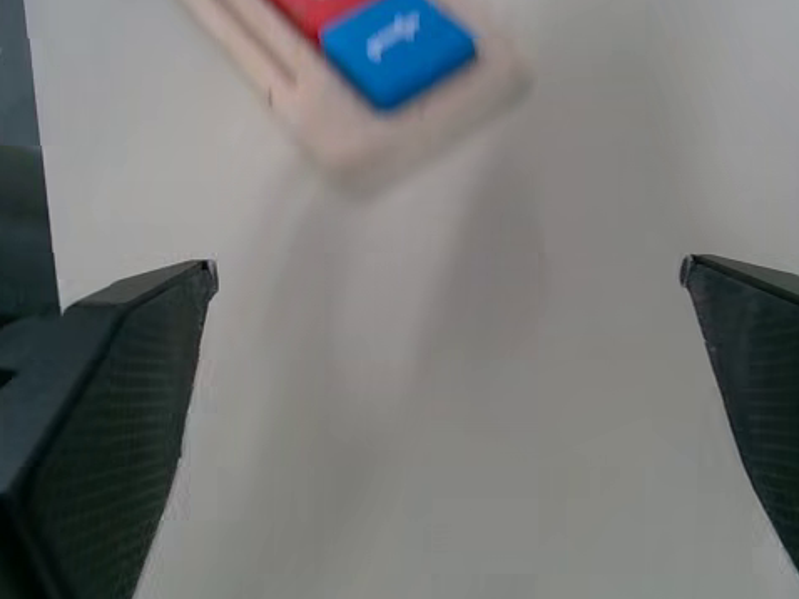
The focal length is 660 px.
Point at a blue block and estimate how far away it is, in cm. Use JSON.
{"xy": [395, 46], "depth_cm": 19.0}
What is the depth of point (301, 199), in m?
0.17
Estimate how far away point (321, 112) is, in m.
0.19
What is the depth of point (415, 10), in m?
0.20
